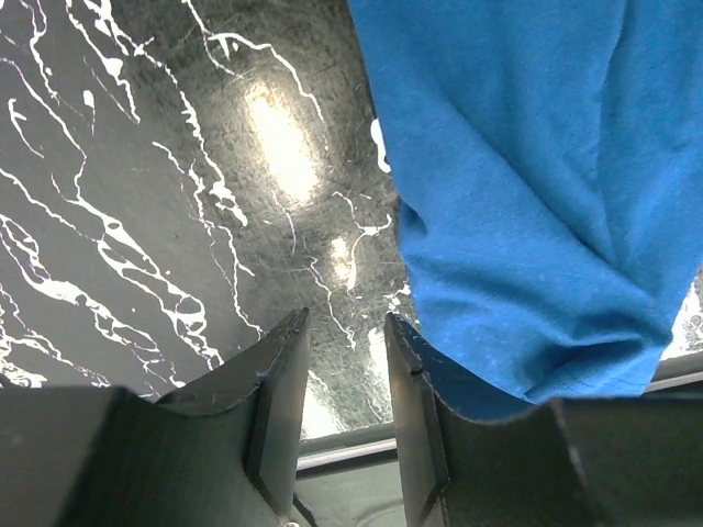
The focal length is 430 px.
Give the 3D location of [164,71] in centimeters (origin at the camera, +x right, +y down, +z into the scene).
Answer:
(-8.4, -8.7, 18.8)

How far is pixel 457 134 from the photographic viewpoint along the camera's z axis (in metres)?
0.17

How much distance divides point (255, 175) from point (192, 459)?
0.18 meters

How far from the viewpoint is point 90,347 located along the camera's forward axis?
0.28 m

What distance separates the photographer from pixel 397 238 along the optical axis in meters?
0.23

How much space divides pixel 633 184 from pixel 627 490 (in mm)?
205

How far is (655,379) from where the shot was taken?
0.27 m

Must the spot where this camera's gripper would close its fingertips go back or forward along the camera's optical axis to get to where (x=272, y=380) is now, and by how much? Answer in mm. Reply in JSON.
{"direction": "back", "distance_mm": 59}

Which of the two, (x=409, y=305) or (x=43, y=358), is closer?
(x=409, y=305)

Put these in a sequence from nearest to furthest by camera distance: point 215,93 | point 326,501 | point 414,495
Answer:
point 414,495 → point 215,93 → point 326,501

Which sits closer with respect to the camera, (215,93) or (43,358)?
(215,93)

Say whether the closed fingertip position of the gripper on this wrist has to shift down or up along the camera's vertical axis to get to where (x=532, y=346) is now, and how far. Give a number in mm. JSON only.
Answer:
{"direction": "down", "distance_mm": 23}

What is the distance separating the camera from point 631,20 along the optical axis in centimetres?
16.1

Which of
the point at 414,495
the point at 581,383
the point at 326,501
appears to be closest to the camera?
the point at 414,495

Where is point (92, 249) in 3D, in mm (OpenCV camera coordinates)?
(-146, -10, 239)

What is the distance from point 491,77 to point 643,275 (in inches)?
5.35

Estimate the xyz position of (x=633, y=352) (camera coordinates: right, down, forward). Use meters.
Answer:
(0.134, 0.041, 0.203)

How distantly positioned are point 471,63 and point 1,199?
24.5 centimetres

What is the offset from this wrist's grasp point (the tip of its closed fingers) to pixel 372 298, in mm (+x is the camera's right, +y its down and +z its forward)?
(13, -2, 99)

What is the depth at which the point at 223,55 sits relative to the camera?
18.4 cm

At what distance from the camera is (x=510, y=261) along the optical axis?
202mm

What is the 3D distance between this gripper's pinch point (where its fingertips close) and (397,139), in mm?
81

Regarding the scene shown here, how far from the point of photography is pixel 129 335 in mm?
271

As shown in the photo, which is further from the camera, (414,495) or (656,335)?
(656,335)

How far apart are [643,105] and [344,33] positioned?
129 mm

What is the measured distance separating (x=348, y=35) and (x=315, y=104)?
32mm

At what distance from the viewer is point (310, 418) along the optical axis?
0.31 m
